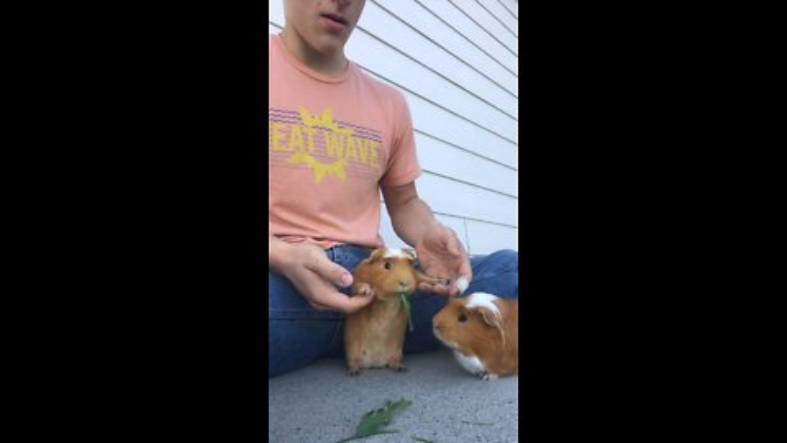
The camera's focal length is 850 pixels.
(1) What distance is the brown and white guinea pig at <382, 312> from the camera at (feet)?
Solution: 5.5
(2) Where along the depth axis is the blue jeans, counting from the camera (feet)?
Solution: 5.5
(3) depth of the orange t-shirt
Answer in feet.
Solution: 5.4
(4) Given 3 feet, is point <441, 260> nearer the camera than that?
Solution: No.
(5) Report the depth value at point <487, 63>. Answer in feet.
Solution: 6.1
